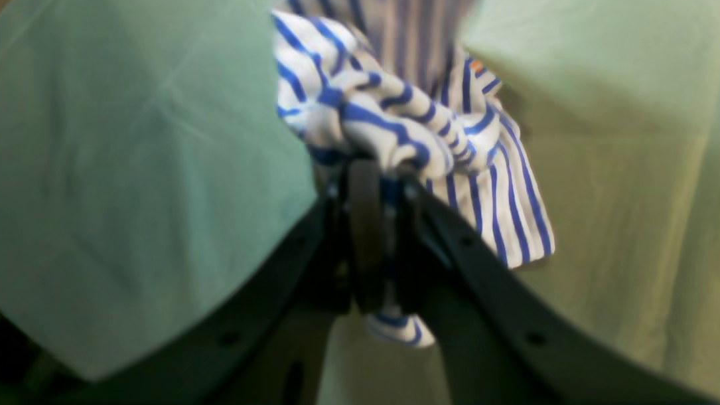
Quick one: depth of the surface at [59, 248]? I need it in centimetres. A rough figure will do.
33 cm

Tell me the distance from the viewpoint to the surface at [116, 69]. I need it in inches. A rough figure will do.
16 in

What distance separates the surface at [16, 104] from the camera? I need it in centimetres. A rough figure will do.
40 cm

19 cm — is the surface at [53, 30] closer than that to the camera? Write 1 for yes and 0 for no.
0

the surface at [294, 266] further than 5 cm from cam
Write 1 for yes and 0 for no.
1

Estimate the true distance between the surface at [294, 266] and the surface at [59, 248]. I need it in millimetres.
355 mm

